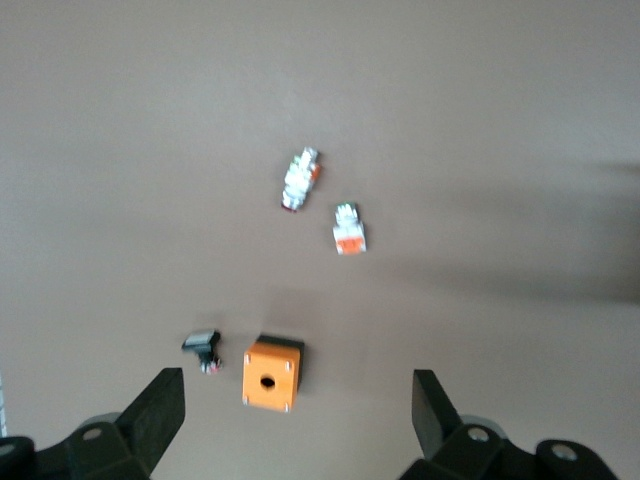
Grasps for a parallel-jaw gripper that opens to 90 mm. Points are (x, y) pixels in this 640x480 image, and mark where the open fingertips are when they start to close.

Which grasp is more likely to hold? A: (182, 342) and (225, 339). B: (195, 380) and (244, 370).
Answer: A

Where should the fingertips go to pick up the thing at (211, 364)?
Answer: [[182, 353], [230, 340]]

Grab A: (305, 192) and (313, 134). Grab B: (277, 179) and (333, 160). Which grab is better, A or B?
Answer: B

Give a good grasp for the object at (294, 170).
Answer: [[284, 172], [321, 188]]

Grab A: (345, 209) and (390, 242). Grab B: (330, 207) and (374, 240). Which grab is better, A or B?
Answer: B

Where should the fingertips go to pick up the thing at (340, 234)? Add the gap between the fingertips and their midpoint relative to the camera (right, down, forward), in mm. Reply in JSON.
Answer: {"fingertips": [[329, 229], [370, 222]], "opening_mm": 57, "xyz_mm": [36, -24, 519]}

